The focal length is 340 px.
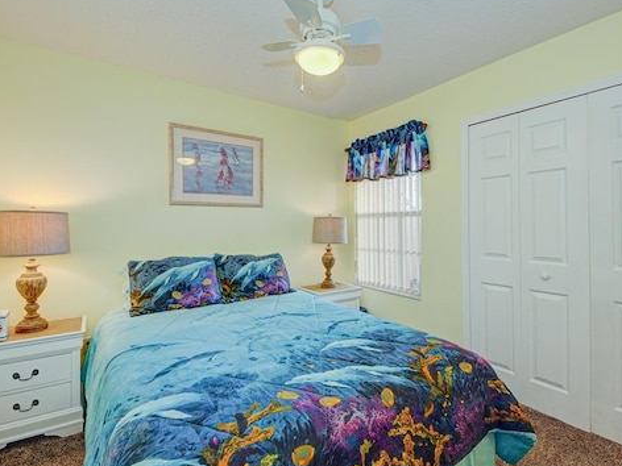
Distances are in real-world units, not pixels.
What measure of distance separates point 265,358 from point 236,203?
198 cm

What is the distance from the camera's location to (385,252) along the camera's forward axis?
142 inches

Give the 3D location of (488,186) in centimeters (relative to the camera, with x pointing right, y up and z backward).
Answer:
(140, 38, -265)

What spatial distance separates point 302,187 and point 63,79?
2219mm

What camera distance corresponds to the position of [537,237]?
2382 mm

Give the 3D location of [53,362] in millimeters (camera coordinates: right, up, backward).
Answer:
(-1551, -776, -2073)

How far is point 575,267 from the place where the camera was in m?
2.20

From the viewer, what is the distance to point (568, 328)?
7.34 feet

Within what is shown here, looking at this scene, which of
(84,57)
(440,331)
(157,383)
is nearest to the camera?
(157,383)

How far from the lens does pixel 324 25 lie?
5.51ft

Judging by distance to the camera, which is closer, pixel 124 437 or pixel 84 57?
pixel 124 437

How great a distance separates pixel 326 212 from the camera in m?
3.87

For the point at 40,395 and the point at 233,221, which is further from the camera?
the point at 233,221

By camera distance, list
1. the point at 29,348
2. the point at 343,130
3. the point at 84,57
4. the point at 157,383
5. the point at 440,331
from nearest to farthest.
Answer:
1. the point at 157,383
2. the point at 29,348
3. the point at 84,57
4. the point at 440,331
5. the point at 343,130

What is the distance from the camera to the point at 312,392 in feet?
4.03

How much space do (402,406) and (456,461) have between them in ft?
1.27

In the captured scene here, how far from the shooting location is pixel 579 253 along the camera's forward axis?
218 cm

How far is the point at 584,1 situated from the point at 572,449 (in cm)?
257

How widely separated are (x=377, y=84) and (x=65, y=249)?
2.69 meters

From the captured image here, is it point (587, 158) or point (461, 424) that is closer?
point (461, 424)

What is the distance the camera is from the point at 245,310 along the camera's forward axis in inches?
92.5

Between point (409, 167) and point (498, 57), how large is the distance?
42.8 inches

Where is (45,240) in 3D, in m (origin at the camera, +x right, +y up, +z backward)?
(-1.61, -0.04, -2.05)
